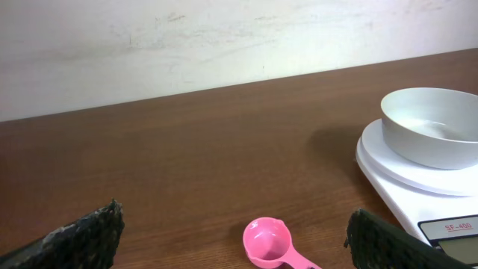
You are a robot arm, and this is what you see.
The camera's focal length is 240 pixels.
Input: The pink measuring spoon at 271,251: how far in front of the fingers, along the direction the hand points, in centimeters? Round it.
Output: 10 centimeters
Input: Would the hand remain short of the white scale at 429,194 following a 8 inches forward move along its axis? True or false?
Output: false
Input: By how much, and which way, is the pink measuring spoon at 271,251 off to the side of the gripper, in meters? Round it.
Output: 0.03 meters to the right
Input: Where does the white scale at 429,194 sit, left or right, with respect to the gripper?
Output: right
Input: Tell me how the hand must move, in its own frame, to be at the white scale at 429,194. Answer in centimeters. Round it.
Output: 20 centimeters to the right, 9 centimeters down, 13 centimeters forward
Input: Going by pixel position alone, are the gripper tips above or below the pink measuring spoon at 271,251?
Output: above
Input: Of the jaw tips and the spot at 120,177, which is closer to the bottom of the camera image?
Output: the jaw tips
